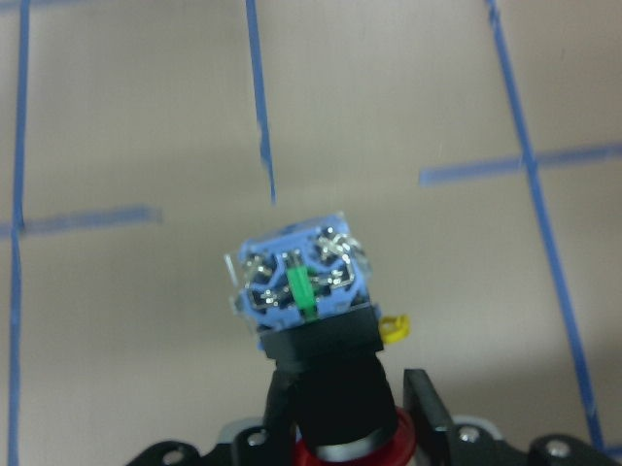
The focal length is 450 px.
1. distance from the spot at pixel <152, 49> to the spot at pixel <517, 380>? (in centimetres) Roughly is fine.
43
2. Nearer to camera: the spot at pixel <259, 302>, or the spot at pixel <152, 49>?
spot at pixel <259, 302>
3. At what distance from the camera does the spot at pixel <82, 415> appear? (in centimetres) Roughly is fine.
35
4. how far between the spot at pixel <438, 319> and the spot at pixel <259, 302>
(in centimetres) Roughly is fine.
28
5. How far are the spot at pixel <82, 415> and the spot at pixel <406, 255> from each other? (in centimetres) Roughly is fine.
29
